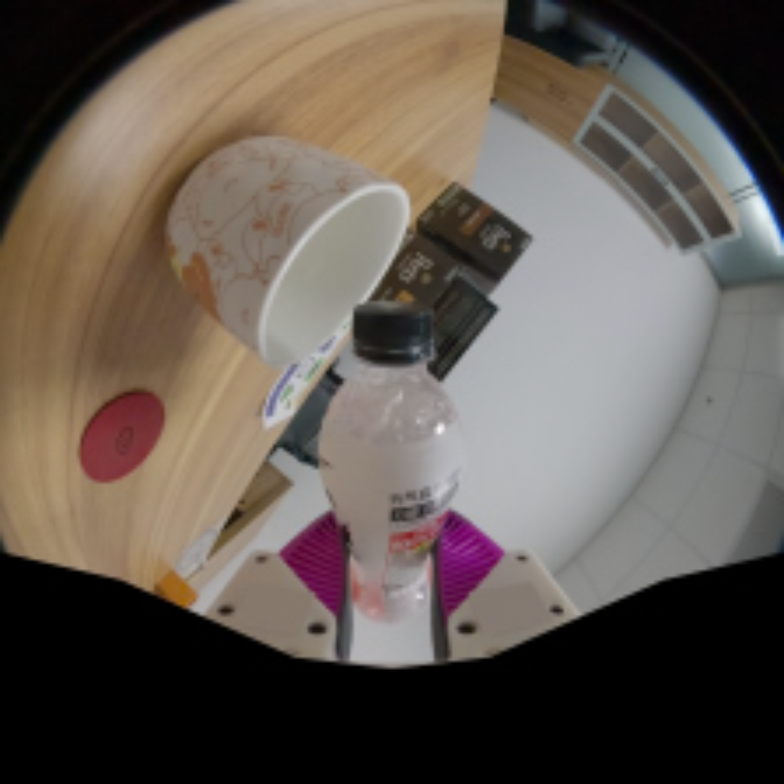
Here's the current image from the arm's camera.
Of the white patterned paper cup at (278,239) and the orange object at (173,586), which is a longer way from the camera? the orange object
